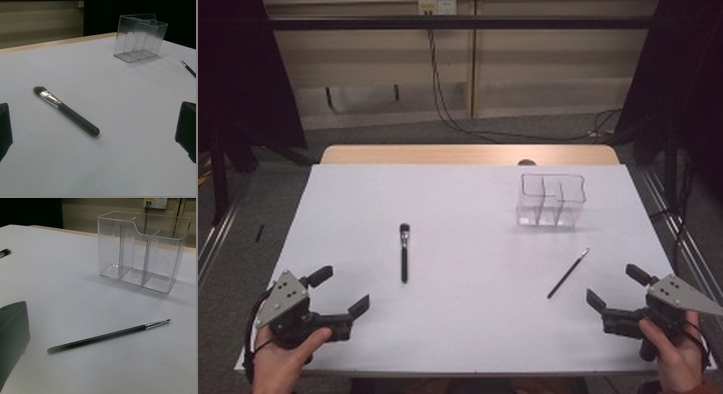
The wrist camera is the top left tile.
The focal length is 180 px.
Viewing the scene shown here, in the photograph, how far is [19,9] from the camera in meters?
1.39

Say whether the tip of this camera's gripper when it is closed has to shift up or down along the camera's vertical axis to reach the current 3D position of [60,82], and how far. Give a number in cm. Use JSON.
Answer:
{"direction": "up", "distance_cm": 3.8}

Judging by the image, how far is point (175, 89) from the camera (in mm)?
370

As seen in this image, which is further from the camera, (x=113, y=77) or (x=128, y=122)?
(x=113, y=77)

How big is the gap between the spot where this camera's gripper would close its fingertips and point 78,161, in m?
0.11

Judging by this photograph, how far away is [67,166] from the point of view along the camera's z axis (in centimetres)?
19.0

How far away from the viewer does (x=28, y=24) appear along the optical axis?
4.941ft

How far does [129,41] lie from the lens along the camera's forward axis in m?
0.44

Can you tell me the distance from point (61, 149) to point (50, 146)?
0.048ft

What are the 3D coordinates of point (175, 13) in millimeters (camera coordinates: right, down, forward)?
(436, -477, 1056)

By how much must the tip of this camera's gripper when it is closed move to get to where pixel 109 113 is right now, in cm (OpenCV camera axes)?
(2.2, 1.6, 16.4)

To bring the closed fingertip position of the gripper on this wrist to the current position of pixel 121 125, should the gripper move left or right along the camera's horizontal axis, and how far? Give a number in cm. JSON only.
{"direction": "right", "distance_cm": 3.7}

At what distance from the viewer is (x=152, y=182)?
0.19m

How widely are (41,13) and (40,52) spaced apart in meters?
1.33

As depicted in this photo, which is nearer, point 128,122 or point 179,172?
point 179,172

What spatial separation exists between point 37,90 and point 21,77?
0.07 meters

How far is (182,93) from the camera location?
14.16 inches

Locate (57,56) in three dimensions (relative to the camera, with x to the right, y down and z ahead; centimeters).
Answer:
(-10.1, -10.2, 43.1)

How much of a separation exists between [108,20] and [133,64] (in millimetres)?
1187

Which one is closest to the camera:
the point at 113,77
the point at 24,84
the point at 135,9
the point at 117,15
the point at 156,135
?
the point at 156,135

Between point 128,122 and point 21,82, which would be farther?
point 21,82

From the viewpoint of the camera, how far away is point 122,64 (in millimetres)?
438

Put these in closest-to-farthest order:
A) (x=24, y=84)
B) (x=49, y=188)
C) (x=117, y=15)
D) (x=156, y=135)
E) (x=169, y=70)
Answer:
(x=49, y=188) → (x=156, y=135) → (x=24, y=84) → (x=169, y=70) → (x=117, y=15)

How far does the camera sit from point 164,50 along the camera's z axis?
1.856 feet

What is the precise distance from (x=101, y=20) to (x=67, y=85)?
1298 mm

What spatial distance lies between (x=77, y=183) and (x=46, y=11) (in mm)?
1713

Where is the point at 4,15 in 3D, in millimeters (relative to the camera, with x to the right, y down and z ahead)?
(-744, -663, 1327)
